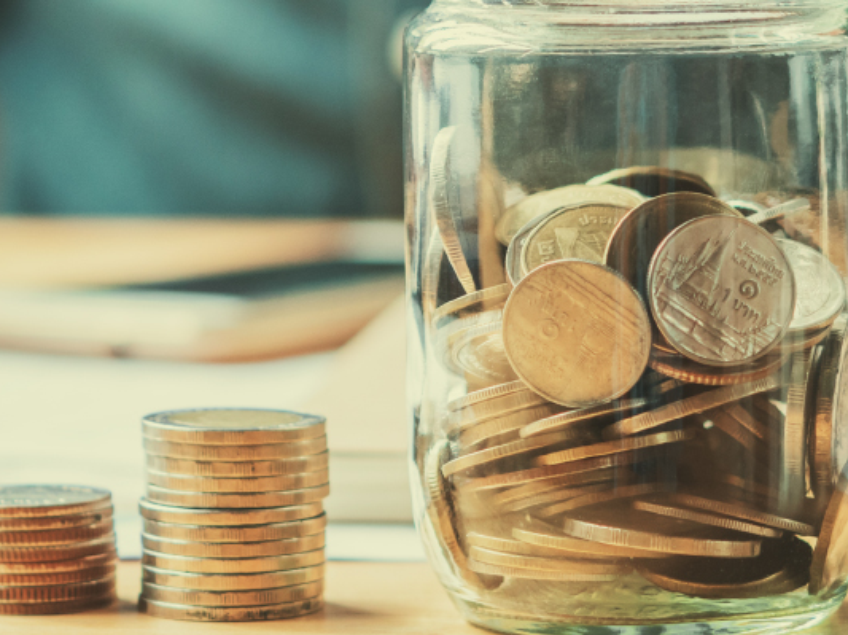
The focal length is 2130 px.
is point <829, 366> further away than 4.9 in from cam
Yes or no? Yes
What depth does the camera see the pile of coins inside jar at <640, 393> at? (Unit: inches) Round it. It's about 10 in away.
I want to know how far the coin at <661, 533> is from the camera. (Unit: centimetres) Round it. The camera is 26 cm from the coin at <661, 533>.
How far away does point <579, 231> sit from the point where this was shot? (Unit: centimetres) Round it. I'd say 26 cm.
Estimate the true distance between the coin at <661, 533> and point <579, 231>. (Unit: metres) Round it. 0.04 m or so.
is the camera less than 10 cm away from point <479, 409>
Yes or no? No
